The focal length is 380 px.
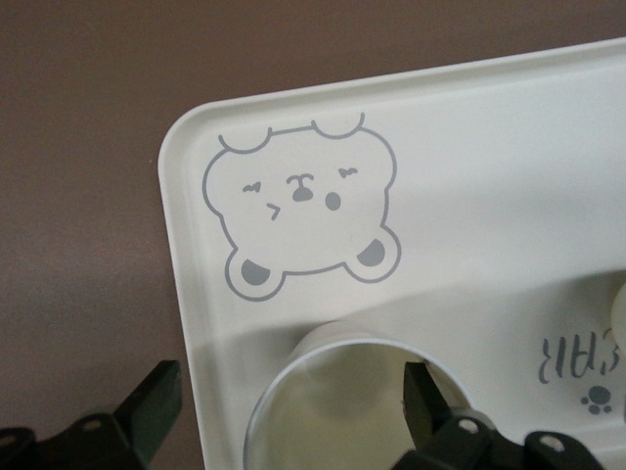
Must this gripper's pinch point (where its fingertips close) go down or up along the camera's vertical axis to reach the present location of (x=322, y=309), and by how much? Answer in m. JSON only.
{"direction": "up", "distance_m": 0.025}

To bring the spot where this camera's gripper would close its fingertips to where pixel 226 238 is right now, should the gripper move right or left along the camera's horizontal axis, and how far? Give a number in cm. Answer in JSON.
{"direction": "left", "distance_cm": 3.8}

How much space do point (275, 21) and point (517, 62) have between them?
0.131 metres

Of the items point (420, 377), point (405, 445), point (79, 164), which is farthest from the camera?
point (79, 164)

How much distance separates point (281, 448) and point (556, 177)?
197mm

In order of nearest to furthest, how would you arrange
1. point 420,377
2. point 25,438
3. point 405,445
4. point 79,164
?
point 25,438
point 420,377
point 405,445
point 79,164

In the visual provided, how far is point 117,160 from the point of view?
8.09 inches

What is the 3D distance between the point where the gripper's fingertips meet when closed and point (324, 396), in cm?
4.5

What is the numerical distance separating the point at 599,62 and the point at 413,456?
0.742 feet

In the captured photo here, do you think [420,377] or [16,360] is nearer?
[420,377]

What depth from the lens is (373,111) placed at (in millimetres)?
203

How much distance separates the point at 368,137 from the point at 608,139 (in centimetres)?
13.0

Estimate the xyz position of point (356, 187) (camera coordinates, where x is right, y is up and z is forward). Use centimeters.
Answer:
(2.2, 2.8, 20.3)

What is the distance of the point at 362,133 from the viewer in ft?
0.666

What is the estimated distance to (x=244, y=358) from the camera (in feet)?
0.661

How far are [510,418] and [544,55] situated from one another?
0.192 meters

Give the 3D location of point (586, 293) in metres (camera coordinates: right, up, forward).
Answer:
(0.145, -0.029, 0.202)

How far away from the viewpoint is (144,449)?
120 millimetres

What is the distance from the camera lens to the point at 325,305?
0.664 ft

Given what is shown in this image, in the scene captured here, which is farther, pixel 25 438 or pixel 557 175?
pixel 557 175

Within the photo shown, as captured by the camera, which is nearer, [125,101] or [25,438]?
[25,438]

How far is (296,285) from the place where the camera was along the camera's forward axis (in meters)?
0.202

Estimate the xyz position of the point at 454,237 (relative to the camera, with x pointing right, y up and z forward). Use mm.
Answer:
(74, 1, 203)

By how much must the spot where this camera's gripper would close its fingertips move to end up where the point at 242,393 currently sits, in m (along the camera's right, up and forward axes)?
(-0.029, -0.020, 0.037)

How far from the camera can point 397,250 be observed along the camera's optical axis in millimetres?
203

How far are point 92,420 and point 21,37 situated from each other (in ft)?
0.700

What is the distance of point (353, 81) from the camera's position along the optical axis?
19.5 centimetres
